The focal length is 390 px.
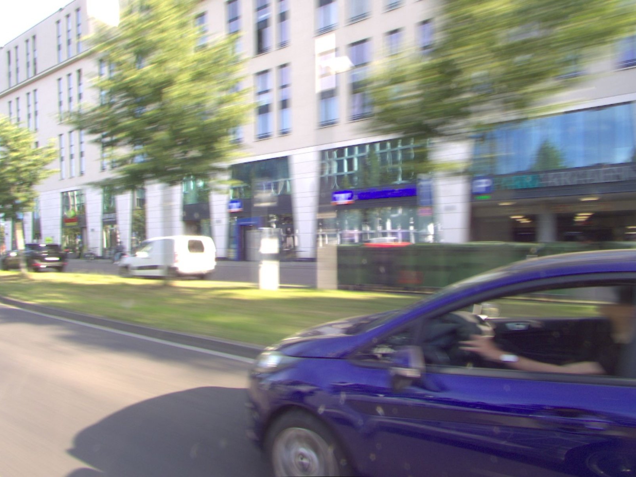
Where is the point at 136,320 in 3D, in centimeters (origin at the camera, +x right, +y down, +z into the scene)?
(-346, 150, 746)

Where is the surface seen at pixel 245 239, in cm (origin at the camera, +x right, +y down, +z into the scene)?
(-532, 10, 2871)

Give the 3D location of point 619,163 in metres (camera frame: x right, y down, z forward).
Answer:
(13.23, -3.16, 16.94)

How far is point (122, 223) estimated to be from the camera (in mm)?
36629

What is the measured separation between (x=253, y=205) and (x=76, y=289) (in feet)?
52.7

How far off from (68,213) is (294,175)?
2931cm

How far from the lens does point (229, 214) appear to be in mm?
29517

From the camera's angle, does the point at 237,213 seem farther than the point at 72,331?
Yes

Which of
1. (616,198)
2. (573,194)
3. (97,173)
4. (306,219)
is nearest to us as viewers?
(573,194)

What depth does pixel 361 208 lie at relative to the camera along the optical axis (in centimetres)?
2361

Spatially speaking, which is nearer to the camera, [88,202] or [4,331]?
[4,331]

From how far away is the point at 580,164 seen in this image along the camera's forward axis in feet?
58.1

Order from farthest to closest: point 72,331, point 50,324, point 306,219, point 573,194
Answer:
point 306,219
point 573,194
point 50,324
point 72,331

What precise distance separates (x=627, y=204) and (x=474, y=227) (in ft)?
26.0

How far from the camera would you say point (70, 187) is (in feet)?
136

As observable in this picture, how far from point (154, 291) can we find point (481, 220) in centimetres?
2498

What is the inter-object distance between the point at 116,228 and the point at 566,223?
38296 millimetres

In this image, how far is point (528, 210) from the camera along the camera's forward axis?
23.3 metres

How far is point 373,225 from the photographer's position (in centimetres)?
2348

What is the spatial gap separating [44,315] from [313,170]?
18.1m

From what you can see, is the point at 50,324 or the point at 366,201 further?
the point at 366,201

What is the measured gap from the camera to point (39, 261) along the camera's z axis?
71.2ft

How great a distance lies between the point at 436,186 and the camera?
69.0 ft
